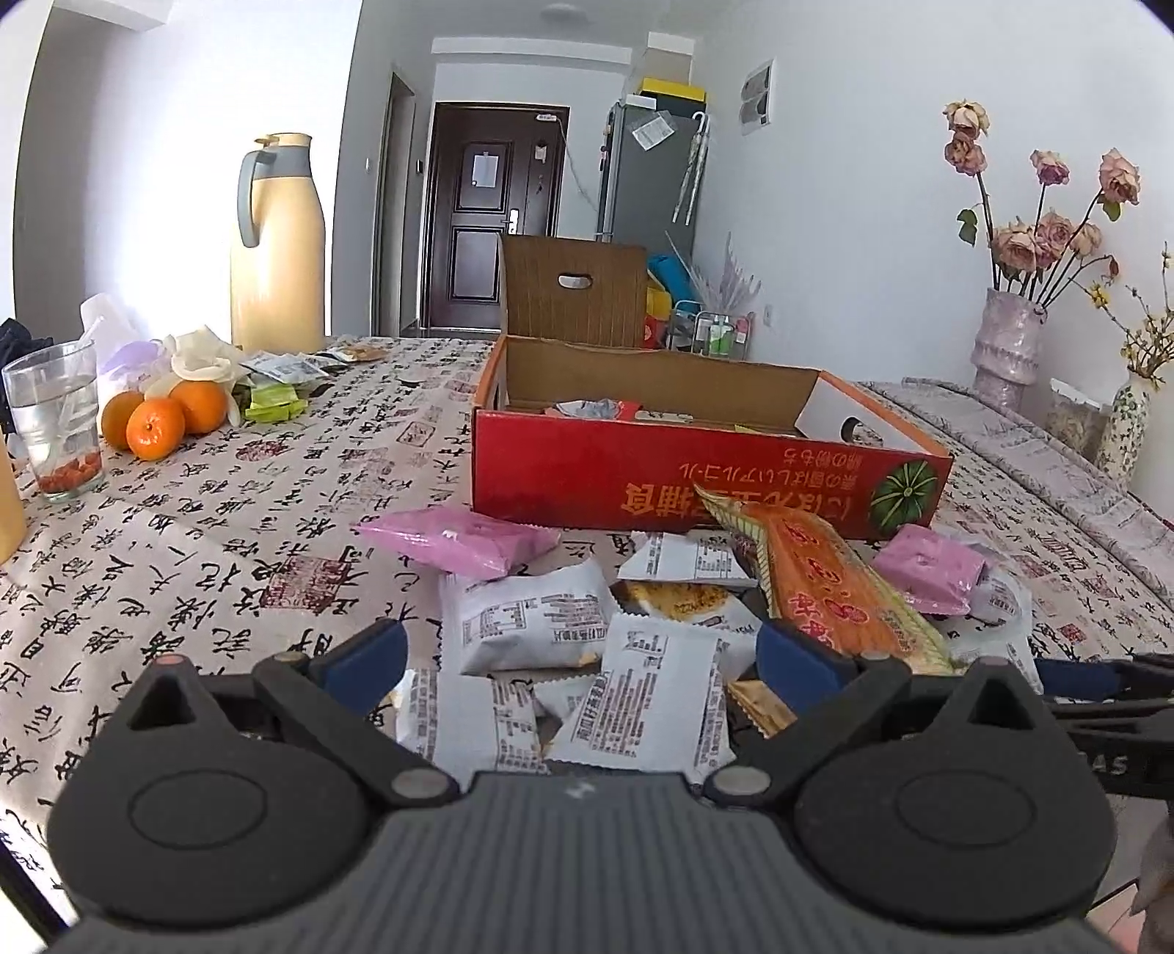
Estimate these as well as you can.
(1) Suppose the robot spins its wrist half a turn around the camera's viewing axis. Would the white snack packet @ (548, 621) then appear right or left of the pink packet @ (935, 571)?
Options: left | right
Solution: right
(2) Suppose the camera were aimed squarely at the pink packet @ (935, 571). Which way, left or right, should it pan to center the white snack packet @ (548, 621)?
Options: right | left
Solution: left
